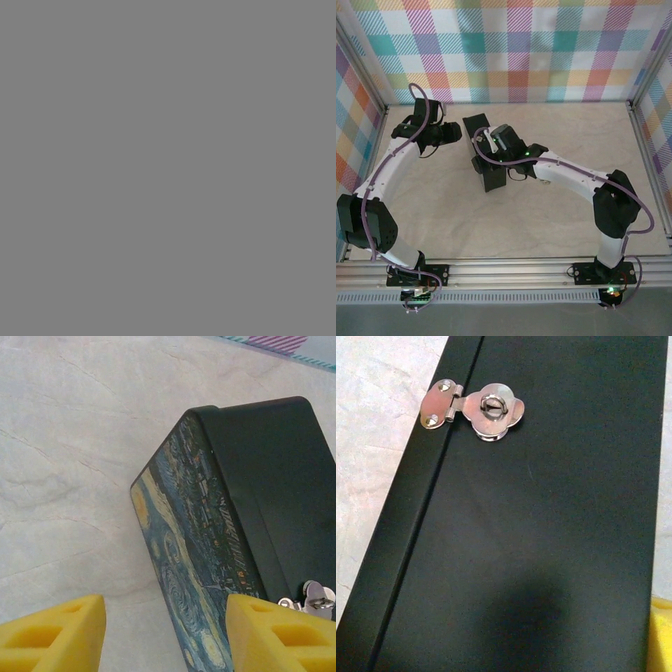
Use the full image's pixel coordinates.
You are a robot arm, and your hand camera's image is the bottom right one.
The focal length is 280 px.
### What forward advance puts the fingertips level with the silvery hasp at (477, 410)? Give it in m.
0.035

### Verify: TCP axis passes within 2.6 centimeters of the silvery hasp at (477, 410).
No

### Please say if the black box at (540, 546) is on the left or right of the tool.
right

